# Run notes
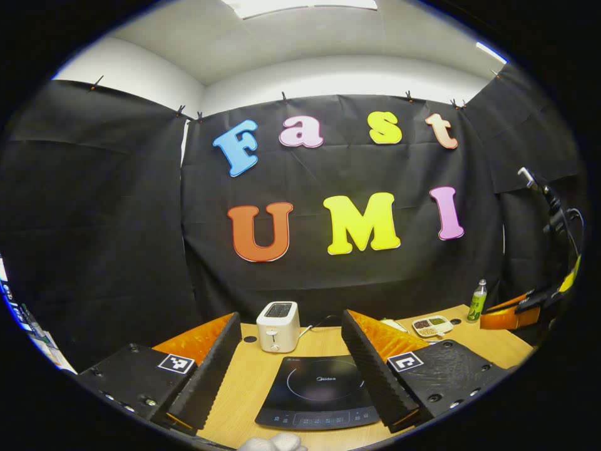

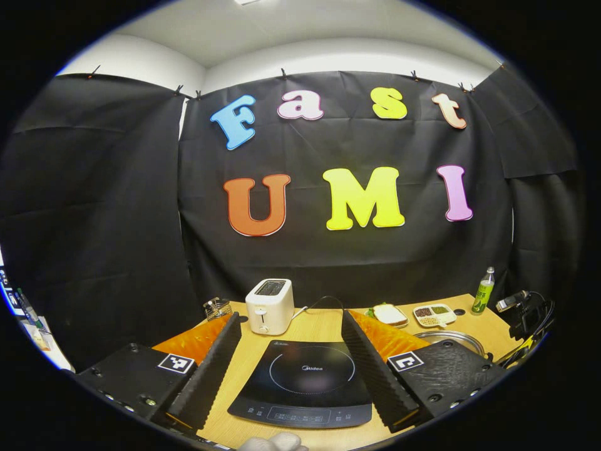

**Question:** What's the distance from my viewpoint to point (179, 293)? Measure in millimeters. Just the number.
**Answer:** 769

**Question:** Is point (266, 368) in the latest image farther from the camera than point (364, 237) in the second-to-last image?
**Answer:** No.

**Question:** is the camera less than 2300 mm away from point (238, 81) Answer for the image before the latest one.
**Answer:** Yes.

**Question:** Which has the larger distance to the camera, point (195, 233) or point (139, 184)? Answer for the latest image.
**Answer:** point (195, 233)

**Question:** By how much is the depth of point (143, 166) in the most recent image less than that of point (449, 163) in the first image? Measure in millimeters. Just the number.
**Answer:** 150

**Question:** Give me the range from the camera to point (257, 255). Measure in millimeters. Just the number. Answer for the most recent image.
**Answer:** 836

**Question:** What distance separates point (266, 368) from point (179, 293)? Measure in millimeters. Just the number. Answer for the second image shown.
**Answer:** 651

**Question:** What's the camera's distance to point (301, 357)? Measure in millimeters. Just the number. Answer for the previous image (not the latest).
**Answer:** 473

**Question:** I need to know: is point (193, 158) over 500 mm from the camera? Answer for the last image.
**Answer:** Yes.

